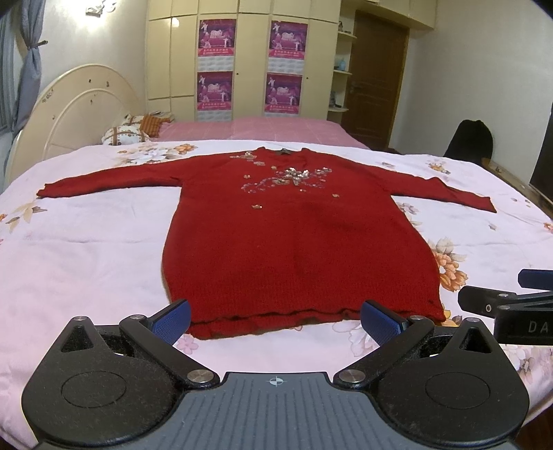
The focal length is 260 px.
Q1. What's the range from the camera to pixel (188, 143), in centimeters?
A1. about 71.5 cm

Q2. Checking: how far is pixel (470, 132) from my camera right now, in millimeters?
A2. about 1829 mm

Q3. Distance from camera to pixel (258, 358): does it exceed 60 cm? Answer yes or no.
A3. no

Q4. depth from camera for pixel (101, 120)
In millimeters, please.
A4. about 1418 mm

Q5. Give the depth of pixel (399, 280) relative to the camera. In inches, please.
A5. about 13.0 in

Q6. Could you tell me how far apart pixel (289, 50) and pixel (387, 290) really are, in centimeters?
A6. about 278.0 cm

